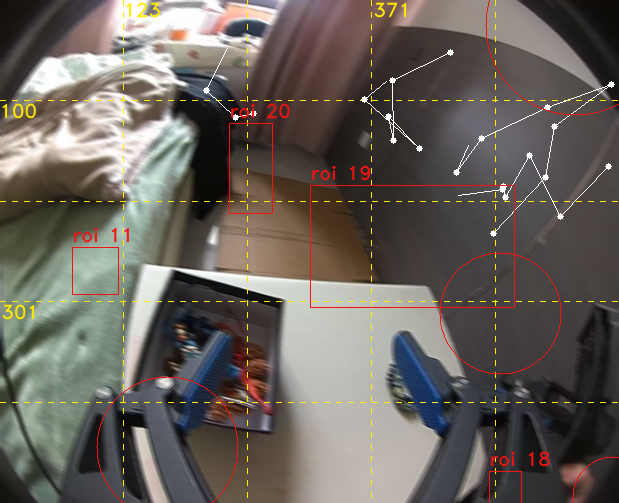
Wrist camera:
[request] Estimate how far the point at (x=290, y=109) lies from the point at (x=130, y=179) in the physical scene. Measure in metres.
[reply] 1.305 metres.
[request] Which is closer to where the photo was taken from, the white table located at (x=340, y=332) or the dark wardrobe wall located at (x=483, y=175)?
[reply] The white table.
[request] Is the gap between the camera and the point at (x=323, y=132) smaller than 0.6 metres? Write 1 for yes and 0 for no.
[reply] 0
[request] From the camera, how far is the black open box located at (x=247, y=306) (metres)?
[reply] 0.212 metres.
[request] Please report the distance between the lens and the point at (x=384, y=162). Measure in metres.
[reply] 1.041 metres.
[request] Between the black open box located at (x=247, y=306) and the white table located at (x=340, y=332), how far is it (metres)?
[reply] 0.123 metres.
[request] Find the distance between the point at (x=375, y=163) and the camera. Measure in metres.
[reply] 1.108 metres.
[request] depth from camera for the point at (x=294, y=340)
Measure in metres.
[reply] 0.252 metres.
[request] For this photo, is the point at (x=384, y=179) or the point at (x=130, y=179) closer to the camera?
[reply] The point at (x=130, y=179).
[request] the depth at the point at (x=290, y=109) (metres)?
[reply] 1.253 metres.
